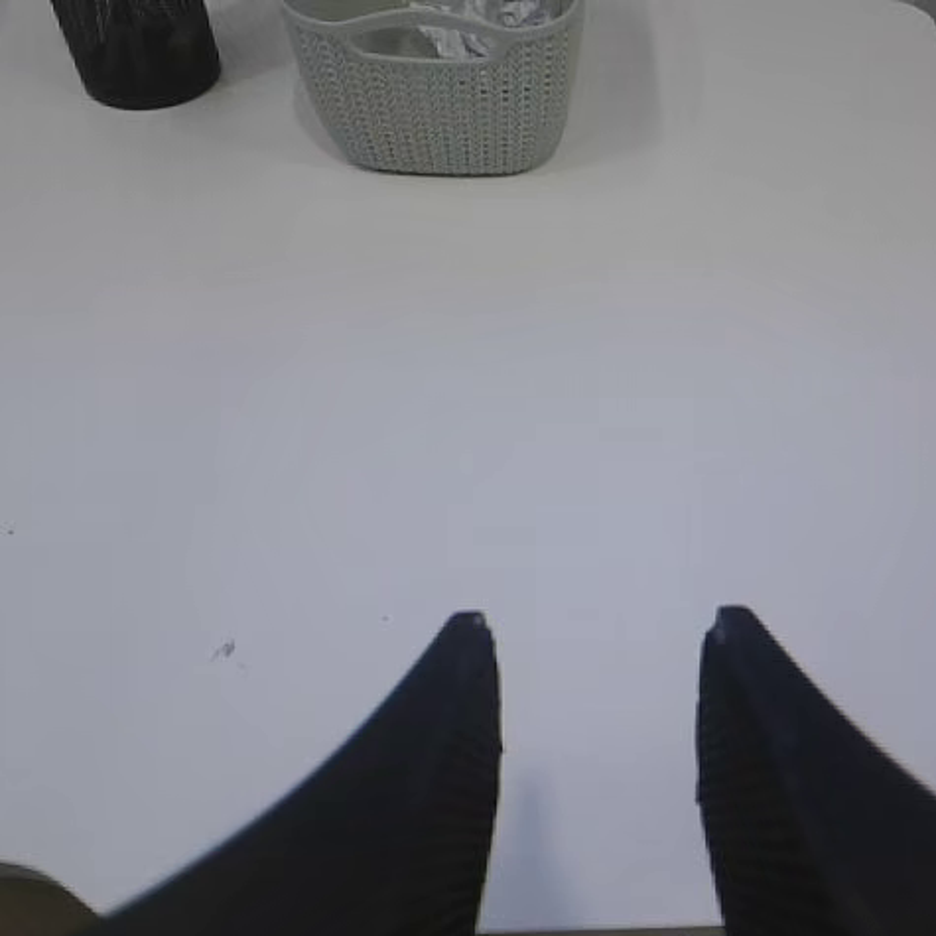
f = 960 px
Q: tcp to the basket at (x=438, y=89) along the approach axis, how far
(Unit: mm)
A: 414
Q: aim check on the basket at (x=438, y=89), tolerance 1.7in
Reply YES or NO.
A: NO
